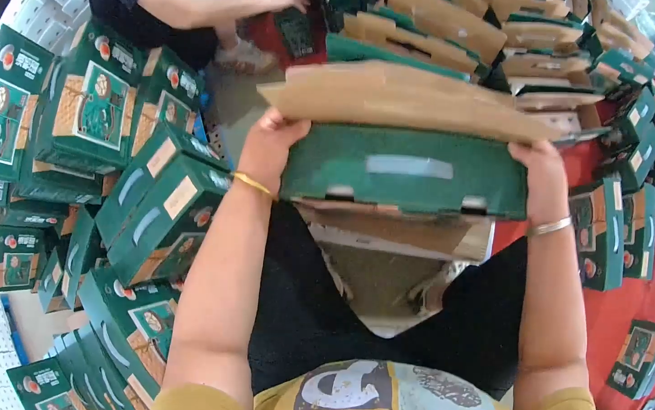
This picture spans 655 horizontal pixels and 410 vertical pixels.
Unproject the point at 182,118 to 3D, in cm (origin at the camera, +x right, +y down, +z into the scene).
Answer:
(-41.1, -24.4, 69.0)

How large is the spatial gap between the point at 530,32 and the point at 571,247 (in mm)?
626

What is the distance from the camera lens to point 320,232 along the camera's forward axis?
55.0 centimetres

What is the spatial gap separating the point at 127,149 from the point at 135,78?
7.52 inches

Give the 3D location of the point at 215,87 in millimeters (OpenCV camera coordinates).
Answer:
(-385, -399, 842)

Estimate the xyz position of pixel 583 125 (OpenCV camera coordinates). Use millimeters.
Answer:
(725, -233, 519)

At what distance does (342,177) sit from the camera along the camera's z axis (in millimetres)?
328

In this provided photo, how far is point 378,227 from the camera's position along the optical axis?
0.511 meters

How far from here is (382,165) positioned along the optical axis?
1.056 feet

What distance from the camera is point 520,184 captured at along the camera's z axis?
0.292m

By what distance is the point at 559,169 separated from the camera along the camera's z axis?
246 mm

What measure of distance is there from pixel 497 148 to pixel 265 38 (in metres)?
0.806

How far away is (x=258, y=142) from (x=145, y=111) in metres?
0.441

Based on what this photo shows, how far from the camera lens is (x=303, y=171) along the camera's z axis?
340mm

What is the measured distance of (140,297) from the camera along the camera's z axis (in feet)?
1.712

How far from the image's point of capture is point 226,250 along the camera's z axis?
0.281m

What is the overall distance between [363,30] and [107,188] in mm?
713

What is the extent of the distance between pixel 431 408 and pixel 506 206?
0.806 feet
